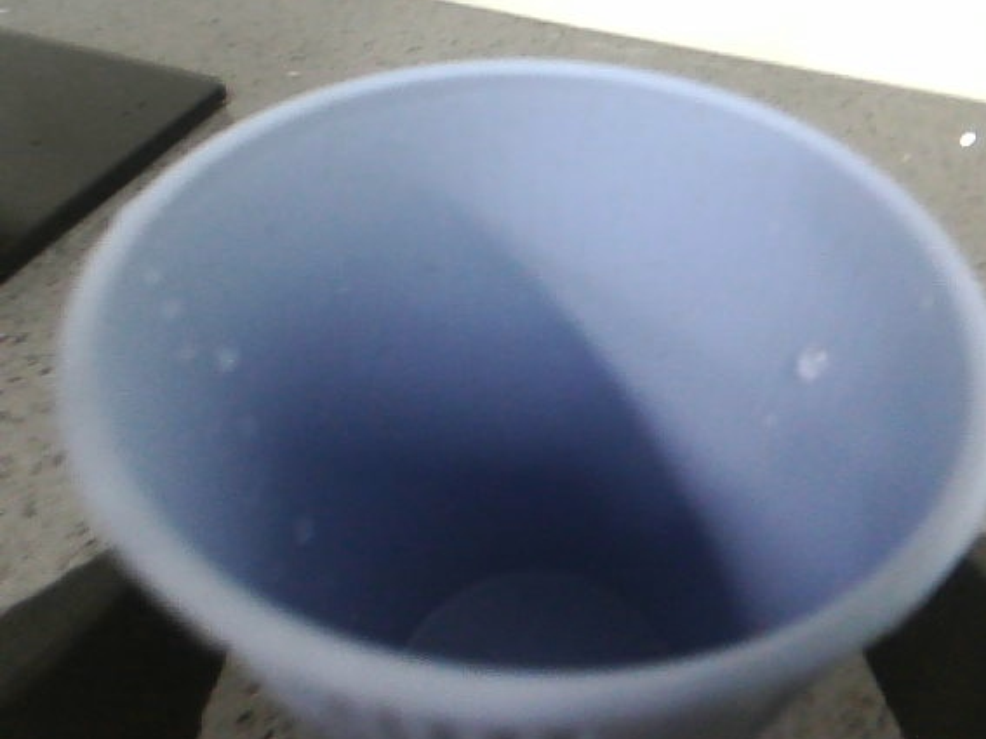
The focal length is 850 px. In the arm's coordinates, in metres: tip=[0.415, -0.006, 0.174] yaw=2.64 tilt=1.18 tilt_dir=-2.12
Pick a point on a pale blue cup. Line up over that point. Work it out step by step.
Pale blue cup: pixel (524, 386)
Where the gripper would land: (545, 702)
Offset right in the image ≈ -0.008 m
Offset up in the image ≈ 0.027 m
Image right, in the arm's axes = (cos(yaw), sin(yaw)) = (cos(2.64), sin(2.64)) = (-0.877, 0.481)
Image up, in the arm's axes = (-sin(yaw), cos(yaw)) = (-0.481, -0.877)
Move = offset right × image right + offset up × image up = -0.008 × (-0.877, 0.481) + 0.027 × (-0.481, -0.877) = (-0.006, -0.028) m
New position = tip + move = (0.415, -0.006) + (-0.006, -0.028) = (0.409, -0.034) m
Distance to move = √((-0.006)² + (-0.028)²) = 0.029 m
Lined up to begin with (within 0.02 m)? 0.029 ≥ 0.02, so no
